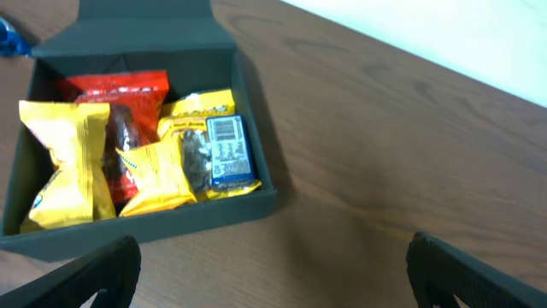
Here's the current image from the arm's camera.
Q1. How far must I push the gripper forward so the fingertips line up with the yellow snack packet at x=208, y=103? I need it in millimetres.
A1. 264

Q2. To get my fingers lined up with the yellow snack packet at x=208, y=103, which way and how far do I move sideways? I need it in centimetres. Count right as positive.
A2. -7.9

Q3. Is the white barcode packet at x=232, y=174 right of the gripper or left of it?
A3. left

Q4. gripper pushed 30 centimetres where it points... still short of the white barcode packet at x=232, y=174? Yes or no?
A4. No.

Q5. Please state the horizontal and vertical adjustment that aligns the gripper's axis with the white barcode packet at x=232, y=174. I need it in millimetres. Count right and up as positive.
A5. (-35, -50)

